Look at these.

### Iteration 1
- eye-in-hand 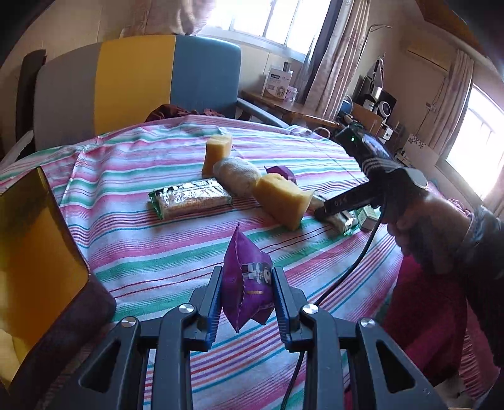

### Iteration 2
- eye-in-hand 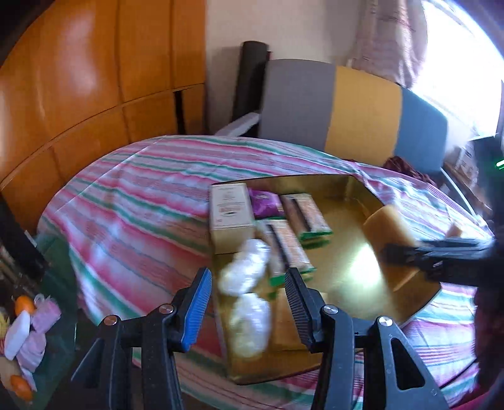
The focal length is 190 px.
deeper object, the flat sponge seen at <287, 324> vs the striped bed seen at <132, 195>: The striped bed
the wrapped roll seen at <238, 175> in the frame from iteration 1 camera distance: 27.9 centimeters
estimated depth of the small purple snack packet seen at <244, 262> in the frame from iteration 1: 10.2 centimeters
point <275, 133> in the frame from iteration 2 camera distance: 97.1 centimeters
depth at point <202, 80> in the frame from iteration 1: 76.3 centimeters
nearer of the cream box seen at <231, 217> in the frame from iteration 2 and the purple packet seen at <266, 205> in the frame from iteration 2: The cream box
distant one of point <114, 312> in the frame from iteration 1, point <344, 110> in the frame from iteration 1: Point <344, 110> in the frame from iteration 1
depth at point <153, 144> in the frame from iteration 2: 58.4 centimeters
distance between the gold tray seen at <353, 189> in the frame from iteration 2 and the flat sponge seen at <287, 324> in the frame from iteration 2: 29.1 centimeters
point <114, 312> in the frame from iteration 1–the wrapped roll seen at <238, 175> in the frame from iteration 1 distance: 23.5 centimeters
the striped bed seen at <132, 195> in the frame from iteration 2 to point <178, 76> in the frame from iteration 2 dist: 95.1 centimeters
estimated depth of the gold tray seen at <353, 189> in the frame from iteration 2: 33.7 centimeters
